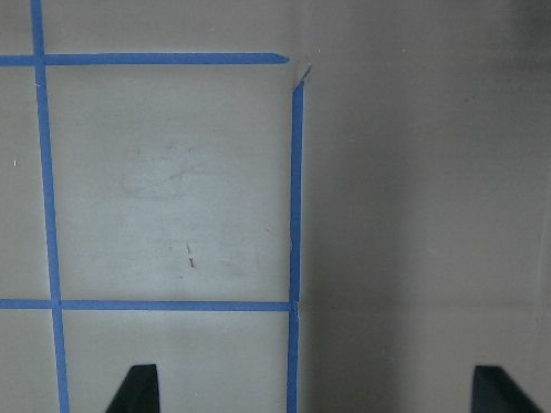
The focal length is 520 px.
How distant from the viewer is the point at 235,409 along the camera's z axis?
0.532 meters

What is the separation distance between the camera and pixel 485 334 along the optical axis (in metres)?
0.514

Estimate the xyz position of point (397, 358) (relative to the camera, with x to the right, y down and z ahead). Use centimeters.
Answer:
(12.3, 15.2, 52.0)

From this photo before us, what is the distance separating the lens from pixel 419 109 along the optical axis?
18.69 inches

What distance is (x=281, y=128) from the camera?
1.573 feet

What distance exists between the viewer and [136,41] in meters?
0.466

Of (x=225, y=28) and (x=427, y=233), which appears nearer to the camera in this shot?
(x=225, y=28)

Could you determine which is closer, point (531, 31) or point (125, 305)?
point (531, 31)

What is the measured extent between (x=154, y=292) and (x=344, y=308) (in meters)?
0.189

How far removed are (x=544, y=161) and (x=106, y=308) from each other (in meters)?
0.443

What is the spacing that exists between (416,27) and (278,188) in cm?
19.0

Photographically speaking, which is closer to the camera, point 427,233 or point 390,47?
point 390,47

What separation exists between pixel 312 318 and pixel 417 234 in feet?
0.430

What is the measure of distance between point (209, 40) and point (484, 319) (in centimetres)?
37.4

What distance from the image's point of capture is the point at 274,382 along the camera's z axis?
526mm

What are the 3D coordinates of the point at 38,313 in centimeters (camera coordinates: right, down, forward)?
(-23.9, 10.8, 51.5)

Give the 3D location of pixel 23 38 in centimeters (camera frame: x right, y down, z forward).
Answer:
(-22.9, -15.3, 46.7)

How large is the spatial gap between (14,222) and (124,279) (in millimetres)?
119

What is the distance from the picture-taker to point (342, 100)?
0.474 m

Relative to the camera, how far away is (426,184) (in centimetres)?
48.7

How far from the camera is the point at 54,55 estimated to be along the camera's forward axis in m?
0.469
